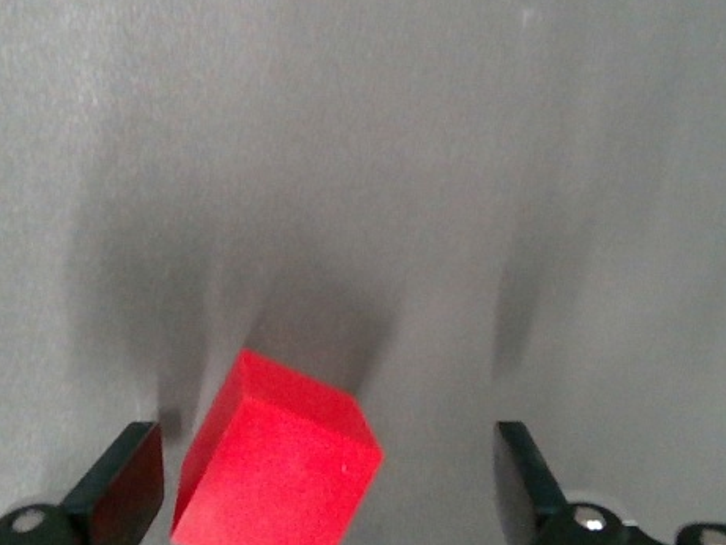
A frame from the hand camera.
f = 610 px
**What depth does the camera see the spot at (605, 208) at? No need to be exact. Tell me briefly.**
Somewhere near 7 inches.

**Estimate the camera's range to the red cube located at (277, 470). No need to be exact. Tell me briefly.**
It's roughly 5 inches from the lens.

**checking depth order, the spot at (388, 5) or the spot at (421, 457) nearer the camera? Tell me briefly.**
The closer one is the spot at (388, 5).

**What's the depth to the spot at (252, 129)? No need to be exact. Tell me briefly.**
6 inches from the camera.

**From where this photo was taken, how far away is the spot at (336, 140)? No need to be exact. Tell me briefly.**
I'd say 6 inches.

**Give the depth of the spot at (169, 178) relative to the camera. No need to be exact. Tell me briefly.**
Looks like 6 inches.

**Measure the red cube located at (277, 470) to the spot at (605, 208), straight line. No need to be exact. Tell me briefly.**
Just about 5 inches.

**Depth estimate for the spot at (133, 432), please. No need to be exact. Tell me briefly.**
It's roughly 6 inches from the lens.

